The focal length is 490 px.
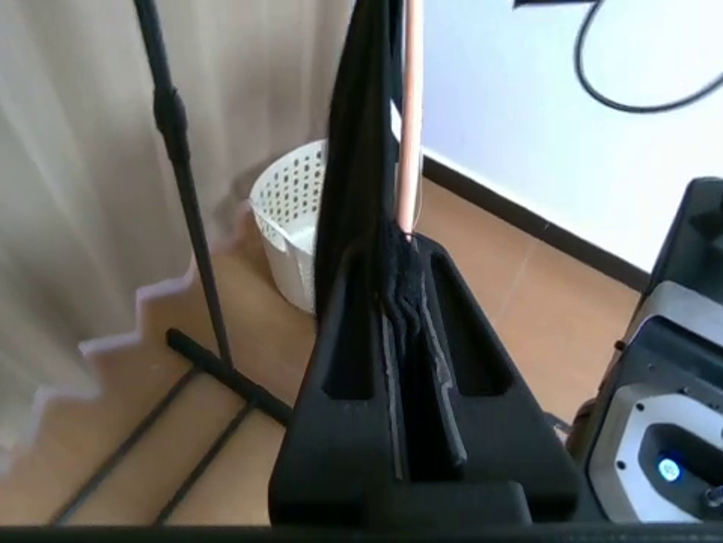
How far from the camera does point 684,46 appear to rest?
105.8 cm

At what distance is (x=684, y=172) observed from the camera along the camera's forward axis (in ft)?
4.096

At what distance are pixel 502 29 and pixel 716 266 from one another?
93.7cm

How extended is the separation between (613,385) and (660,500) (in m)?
0.112

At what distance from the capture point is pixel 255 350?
128.2cm

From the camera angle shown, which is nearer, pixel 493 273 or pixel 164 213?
pixel 164 213

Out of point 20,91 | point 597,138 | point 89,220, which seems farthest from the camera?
point 597,138

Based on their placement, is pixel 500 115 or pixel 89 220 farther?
pixel 500 115

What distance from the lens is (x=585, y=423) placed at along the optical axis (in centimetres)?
48.7

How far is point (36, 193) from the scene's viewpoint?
779mm

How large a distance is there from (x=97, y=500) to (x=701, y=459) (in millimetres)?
1109

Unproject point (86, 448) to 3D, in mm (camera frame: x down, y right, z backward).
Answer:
(402, -623, -1095)

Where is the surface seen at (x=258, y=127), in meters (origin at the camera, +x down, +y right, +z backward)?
(-0.375, -0.267, -1.266)

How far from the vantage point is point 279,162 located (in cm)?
123.4

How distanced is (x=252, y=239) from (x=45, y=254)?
68.6 cm

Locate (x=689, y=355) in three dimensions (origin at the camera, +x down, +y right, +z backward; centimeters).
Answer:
(8.4, 33.1, -48.7)

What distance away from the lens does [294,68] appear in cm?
124.1

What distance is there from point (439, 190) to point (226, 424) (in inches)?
42.14

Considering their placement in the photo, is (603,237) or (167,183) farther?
(603,237)

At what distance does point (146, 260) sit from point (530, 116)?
109.7 centimetres

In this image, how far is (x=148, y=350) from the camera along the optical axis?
4.124 feet

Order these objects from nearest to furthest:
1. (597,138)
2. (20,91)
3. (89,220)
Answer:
(20,91), (89,220), (597,138)

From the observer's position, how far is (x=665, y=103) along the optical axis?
1.157 metres
